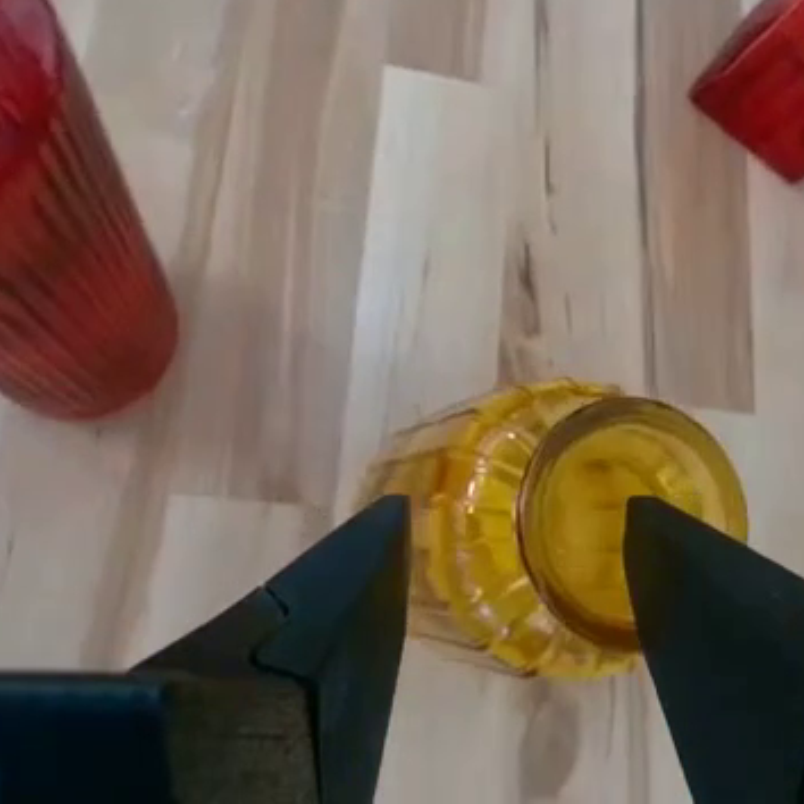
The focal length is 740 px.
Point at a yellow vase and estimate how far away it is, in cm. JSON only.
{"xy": [518, 471], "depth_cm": 11.1}
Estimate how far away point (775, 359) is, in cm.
24.5
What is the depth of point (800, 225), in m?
0.259
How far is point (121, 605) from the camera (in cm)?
18.5
